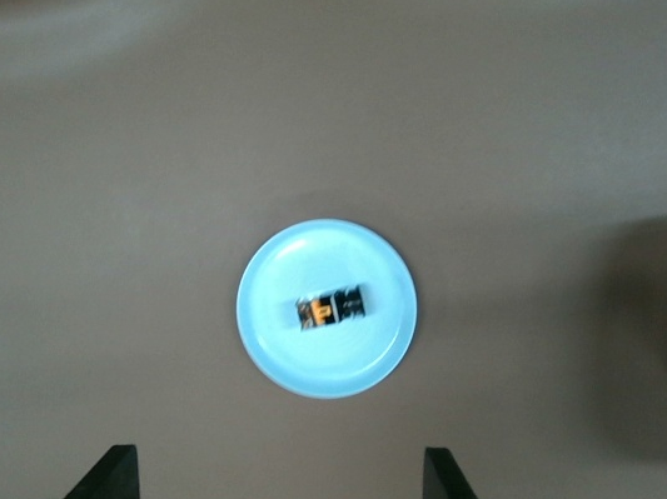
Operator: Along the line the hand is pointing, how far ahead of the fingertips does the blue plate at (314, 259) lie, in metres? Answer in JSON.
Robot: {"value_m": 0.349}
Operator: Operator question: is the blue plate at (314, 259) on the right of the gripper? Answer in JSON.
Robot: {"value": true}
